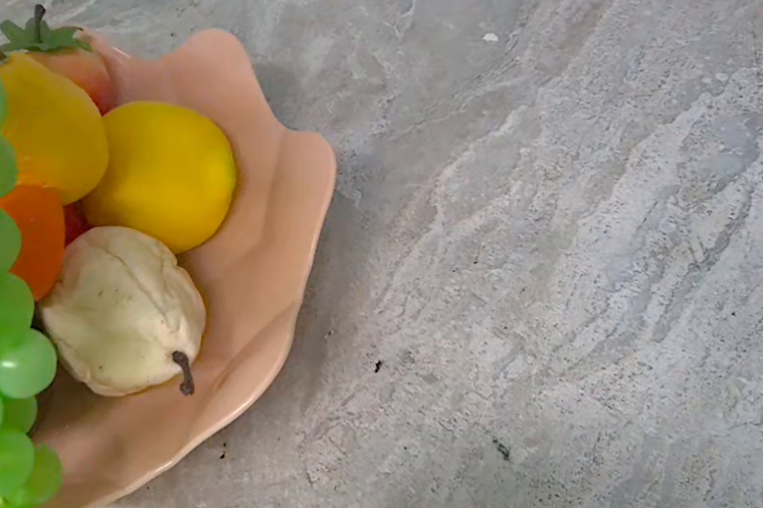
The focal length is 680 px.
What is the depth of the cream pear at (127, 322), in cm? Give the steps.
Physical span ≈ 6.7 cm
Edges: (80, 236), (162, 384)
Apparent span = √((162 - 80)² + (384 - 236)²) = 169 px
Depth = focal length · physical span / apparent span = 680 · 6.7 / 169 = 27.0 cm
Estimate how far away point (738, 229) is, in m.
0.310
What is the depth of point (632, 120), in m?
0.355
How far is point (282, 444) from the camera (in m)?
0.286
